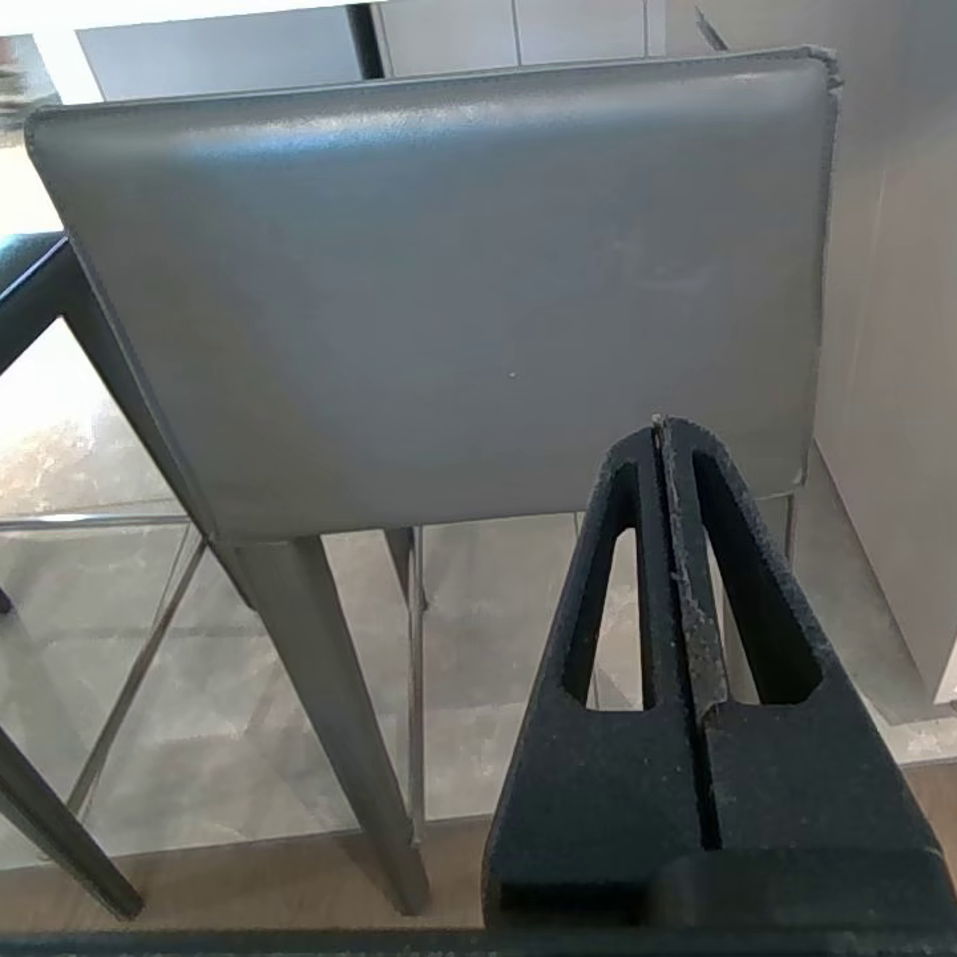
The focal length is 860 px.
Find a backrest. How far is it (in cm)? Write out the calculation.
Position in the image: (448, 270)
Edges: (113, 327), (820, 270)
Span in the image = sqrt((820 - 113)**2 + (327 - 270)**2) = 709 px
Physical span ~ 35.6 cm
Distance = focal length * physical span / span in the image = 860 * 35.6 / 709 = 43.2 cm
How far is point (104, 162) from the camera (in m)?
0.372
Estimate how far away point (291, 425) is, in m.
0.470
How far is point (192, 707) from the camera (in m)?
1.055
